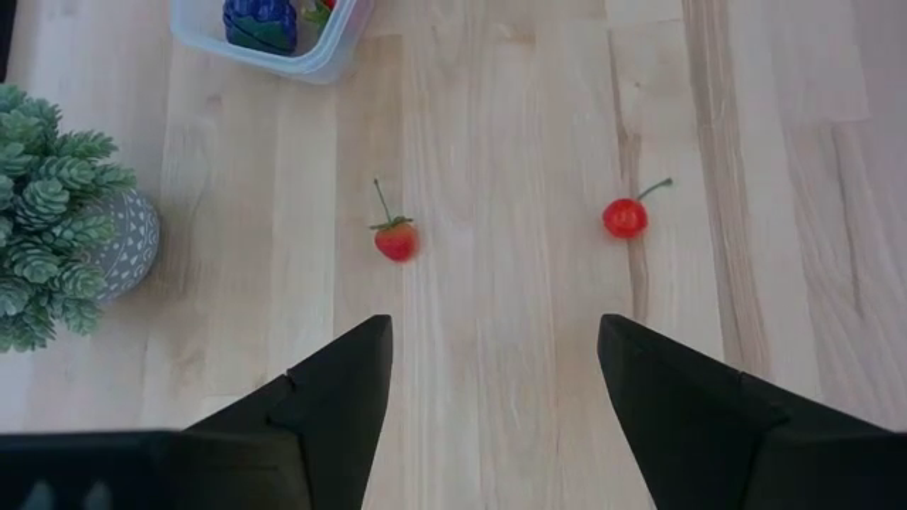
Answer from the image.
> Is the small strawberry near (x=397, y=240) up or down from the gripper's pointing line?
down
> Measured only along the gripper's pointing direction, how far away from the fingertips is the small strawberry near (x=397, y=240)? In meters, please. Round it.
0.18 meters
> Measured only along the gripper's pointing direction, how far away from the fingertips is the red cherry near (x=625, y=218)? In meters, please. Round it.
0.16 meters
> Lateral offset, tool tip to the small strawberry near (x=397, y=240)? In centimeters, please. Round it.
left by 5 centimeters
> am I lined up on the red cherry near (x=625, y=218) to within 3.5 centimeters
no
